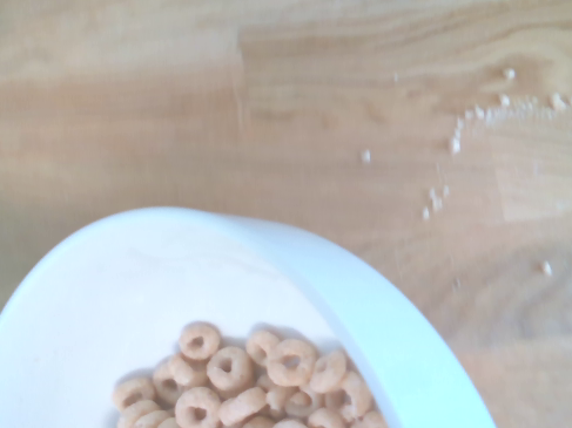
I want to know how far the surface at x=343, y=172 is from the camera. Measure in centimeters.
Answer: 29.5
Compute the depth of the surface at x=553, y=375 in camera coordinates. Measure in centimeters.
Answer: 28.6
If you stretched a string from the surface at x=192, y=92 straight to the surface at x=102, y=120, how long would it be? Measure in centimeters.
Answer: 3.8
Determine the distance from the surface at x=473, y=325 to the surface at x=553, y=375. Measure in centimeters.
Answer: 3.7
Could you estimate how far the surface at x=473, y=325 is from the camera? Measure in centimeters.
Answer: 28.7
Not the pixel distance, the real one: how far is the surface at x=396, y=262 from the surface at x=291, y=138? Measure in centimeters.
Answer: 6.7
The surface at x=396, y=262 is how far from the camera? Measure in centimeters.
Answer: 28.9
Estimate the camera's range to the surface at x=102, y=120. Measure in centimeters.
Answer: 29.3
